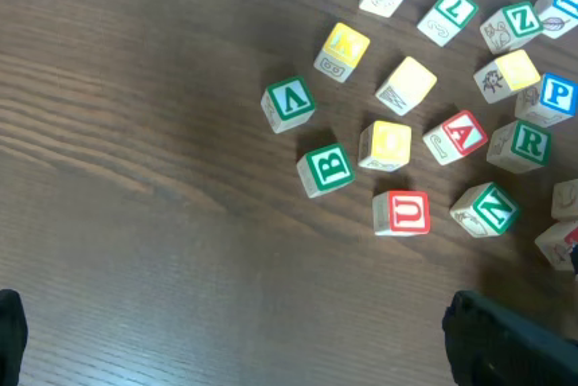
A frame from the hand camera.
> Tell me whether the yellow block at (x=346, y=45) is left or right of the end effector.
Right
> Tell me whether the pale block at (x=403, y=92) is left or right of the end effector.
Right
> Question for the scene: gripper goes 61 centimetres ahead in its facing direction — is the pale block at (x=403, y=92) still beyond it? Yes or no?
No
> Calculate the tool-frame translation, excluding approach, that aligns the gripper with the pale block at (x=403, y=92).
13.5 centimetres right, 2.9 centimetres down
